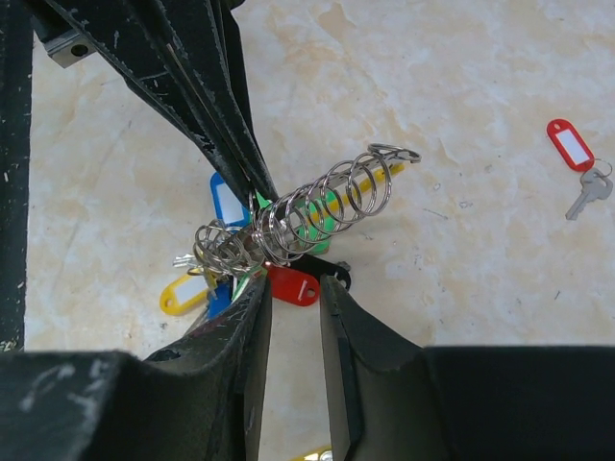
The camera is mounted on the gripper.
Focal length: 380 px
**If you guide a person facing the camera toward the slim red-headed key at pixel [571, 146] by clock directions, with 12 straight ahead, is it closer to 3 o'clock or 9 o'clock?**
9 o'clock.

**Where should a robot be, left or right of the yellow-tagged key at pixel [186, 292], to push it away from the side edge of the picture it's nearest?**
Left.

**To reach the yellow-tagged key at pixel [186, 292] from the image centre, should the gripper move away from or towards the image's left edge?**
Towards.

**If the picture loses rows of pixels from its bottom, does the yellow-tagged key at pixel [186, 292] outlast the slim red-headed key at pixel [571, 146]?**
No.

